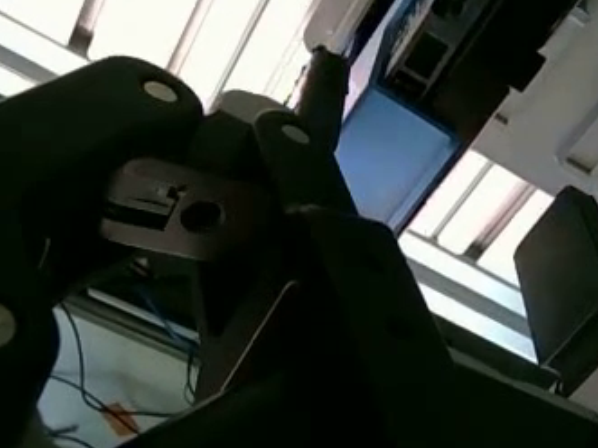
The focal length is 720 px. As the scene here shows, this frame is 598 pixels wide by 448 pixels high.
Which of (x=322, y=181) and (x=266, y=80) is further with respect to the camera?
(x=266, y=80)

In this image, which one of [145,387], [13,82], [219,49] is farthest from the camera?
[145,387]

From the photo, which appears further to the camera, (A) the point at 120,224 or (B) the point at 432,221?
(B) the point at 432,221

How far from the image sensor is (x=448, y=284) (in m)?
0.350

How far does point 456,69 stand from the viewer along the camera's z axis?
5.25 inches

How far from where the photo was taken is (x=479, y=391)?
0.275 feet

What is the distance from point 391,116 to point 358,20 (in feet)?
0.460

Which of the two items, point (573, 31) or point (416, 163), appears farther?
point (573, 31)

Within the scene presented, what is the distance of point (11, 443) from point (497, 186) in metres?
0.275

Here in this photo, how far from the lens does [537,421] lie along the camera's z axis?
8.2 cm

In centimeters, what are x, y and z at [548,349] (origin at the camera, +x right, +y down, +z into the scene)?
(4.5, 2.3, 12.5)

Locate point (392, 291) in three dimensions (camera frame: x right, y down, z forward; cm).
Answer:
(1.1, 0.8, 8.2)

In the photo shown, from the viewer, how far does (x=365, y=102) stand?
13.7cm

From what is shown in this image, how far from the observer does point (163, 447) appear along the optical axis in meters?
0.066

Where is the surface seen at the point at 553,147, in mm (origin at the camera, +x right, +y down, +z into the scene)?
(108, -32, 291)

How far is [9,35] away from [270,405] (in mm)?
284

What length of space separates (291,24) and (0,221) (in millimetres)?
230

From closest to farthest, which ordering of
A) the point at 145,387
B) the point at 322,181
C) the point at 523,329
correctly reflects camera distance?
the point at 322,181 < the point at 523,329 < the point at 145,387

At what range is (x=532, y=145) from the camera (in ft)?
0.959

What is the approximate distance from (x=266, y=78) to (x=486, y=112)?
181 millimetres

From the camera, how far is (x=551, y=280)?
13.5 centimetres

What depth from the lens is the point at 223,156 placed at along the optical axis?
0.352 ft
